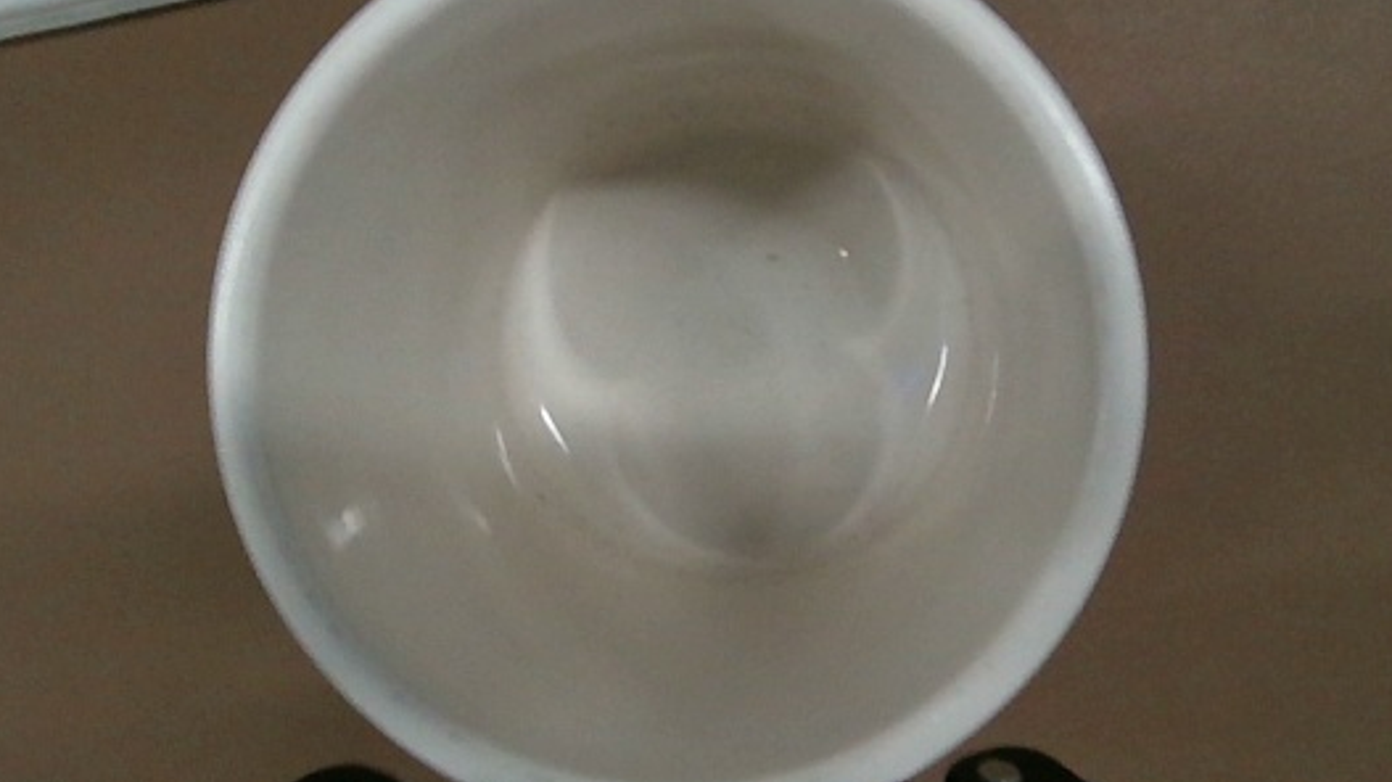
The white mug at (677, 315): how wide, in centimeters? Roughly is fine. Answer in JSON. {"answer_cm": 10}
Could you estimate how far the white mug at (677, 315) is from the camera, in centimeters? Roughly is fine. Answer in JSON. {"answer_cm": 18}
